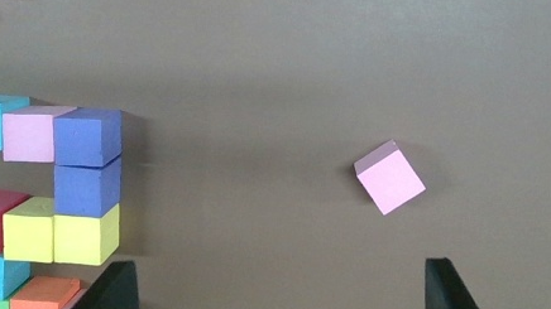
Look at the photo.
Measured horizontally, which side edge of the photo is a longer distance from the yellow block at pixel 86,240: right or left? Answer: right
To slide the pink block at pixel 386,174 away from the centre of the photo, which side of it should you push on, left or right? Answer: left
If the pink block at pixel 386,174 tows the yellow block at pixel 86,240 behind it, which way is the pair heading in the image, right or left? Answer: right
